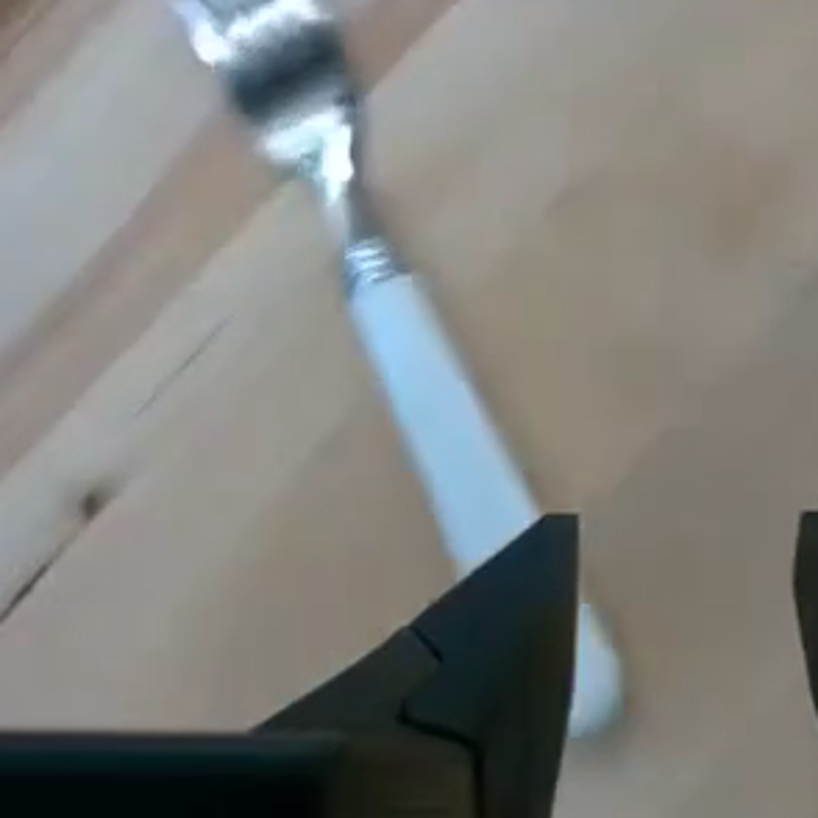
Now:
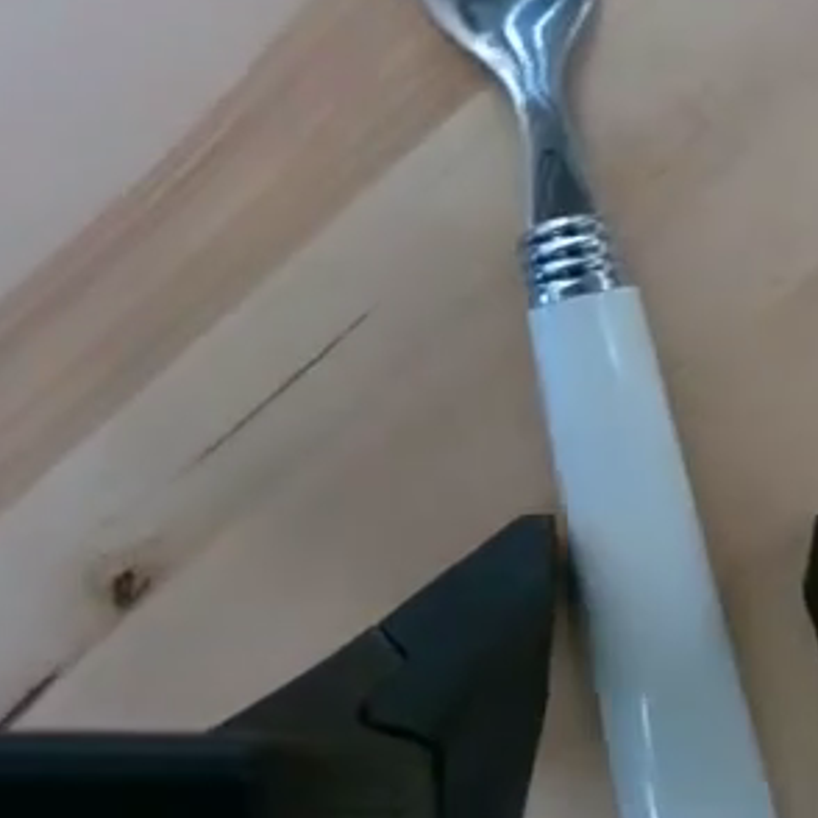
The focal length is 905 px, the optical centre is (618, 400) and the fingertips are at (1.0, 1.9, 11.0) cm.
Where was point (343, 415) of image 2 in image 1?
[215, 389]
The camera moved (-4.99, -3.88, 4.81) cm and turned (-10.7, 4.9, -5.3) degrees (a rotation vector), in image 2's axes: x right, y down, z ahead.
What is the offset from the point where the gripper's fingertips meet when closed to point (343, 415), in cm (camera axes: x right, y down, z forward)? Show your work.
In image 1: (215, 389)
Lens distortion: small
Without the rotation = (215, 389) rotated by (10.7, -4.9, 5.3) degrees = (118, 169)
Disparity in y = 169 - 415 = -246 px
Pixels from centre = 169 - 400 = -231 px
Depth = (focal length × move down - pixels from centre × move ahead) / disparity = (905 × (-3.88) - (-231) × 4.81) / (-246) = (-3511.4 - (-1111.11)) / (-246) = -2400.29 / (-246) = 9.8 cm
Right of the camera = (x - centre x) × depth / focal length = (343 - 618) × 9.8 / 905 = -3.0 cm
Down from the camera = (y - centre y) × depth / focal length = (415 - 400) × 9.8 / 905 = 0.2 cm
Offset = (right, down, depth) - fingertips = (-3.0, 0.2, 9.8) - (1.0, 1.9, 11.0) = (-4.0, -1.7, -1.2) cm
Is that point where the fingertips would close? no
